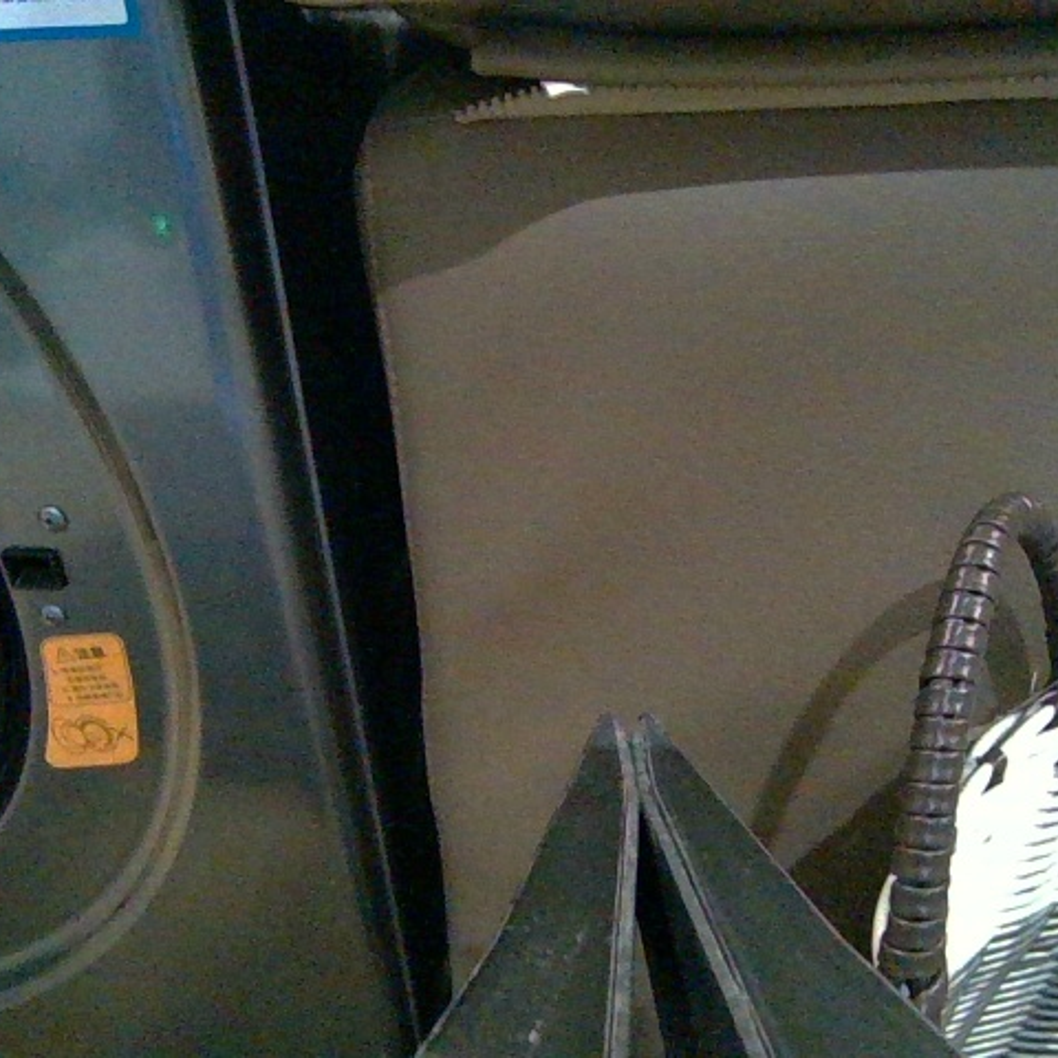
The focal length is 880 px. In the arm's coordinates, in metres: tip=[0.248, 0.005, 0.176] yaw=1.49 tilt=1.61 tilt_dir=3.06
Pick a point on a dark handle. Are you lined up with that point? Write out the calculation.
Dark handle: at (915, 931)
Spot straight below the gripper: (600, 736)
Error right in the picture ≈ 0.066 m
Error up in the picture ≈ 0.037 m (as if seen from straight overhead; perspective puts the point's pixel below the landing spot)
Picture right, in the arm's axes = (cos(yaw), sin(yaw)) = (cos(1.49), sin(1.49)) = (0.081, 0.997)
Picture up, in the arm's axes = (-sin(yaw), cos(yaw)) = (-0.997, 0.081)
Move = error right × picture right + error up × picture up = 0.066 × (0.081, 0.997) + 0.037 × (-0.997, 0.081) = (-0.032, 0.069) m
Goal = tip + move = (0.248, 0.005) + (-0.032, 0.069) = (0.216, 0.074) m
Distance to move = √((-0.032)² + 0.069²) = 0.076 m
Lined up (within 0.02 m)? 0.076 ≥ 0.02, so no
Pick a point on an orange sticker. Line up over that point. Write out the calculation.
Orange sticker: at (93, 717)
Spot straight below the gripper: (600, 736)
Error right in the picture ≈ -0.171 m
Error up in the picture ≈ 0.171 m
Picture right, in the arm's axes = (cos(yaw), sin(yaw)) = (cos(1.49), sin(1.49)) = (0.081, 0.997)
Picture up, in the arm's axes = (-sin(yaw), cos(yaw)) = (-0.997, 0.081)
Move = error right × picture right + error up × picture up = -0.171 × (0.081, 0.997) + 0.171 × (-0.997, 0.081) = (-0.184, -0.157) m
Goal = tip + move = (0.248, 0.005) + (-0.184, -0.157) = (0.064, -0.152) m
Distance to move = √((-0.184)² + (-0.157)²) = 0.242 m
Lined up to begin with (within 0.02 m)? 0.242 ≥ 0.02, so no
